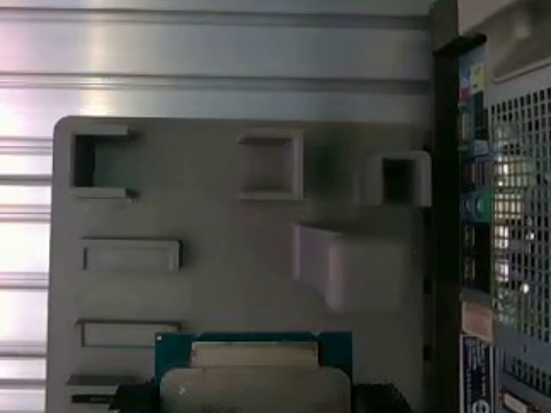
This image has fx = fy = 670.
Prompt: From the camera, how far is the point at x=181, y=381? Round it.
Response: 15 centimeters.

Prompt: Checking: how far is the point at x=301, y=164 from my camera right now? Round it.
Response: 36 centimeters.

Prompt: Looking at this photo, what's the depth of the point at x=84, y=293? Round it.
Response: 38 centimeters.

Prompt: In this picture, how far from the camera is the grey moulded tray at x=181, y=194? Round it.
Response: 39 centimeters.

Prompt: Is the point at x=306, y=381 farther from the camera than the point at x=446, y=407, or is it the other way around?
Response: The point at x=446, y=407.

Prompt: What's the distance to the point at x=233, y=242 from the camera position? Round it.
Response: 39 centimeters.

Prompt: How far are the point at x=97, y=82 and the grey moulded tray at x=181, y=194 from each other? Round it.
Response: 8 centimeters.

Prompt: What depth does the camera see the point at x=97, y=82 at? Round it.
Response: 39 centimeters.

